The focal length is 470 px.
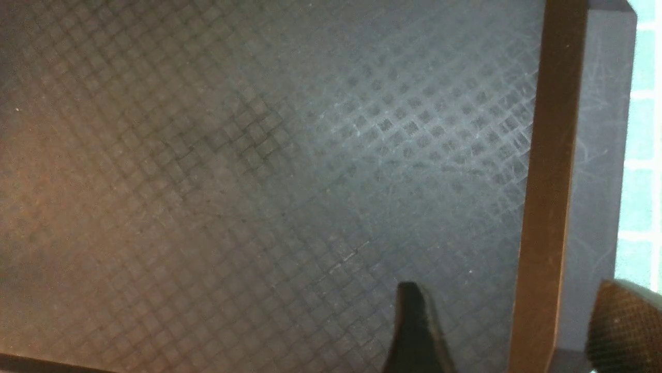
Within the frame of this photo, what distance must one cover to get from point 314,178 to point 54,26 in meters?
0.189

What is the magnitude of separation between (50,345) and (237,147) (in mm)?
158

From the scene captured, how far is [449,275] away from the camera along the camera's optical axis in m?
0.261

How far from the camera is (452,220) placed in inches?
10.36

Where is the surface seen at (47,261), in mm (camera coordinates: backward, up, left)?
(-279, -39, 173)

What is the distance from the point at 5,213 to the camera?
0.283 metres

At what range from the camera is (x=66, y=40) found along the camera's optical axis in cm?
29.0

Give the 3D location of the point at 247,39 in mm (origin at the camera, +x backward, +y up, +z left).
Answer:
(-281, 93, 55)

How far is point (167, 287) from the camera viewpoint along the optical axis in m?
0.272

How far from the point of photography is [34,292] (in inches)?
10.93

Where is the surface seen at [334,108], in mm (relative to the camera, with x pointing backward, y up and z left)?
(-274, 51, 4)

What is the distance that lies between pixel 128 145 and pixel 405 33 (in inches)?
6.96

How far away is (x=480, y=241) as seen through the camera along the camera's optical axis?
0.856ft

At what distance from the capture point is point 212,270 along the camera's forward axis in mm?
271

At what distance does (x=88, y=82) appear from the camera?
0.939 feet

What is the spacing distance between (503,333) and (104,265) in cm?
23.0

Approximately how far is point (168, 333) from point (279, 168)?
0.373 ft

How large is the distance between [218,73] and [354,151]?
0.094 m
